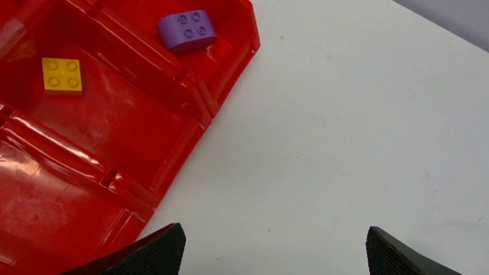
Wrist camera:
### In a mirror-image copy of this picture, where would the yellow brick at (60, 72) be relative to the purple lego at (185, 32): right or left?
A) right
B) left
A

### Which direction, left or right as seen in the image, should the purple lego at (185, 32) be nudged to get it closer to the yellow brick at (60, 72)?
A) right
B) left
B

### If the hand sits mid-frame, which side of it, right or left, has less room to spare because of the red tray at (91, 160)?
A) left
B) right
A

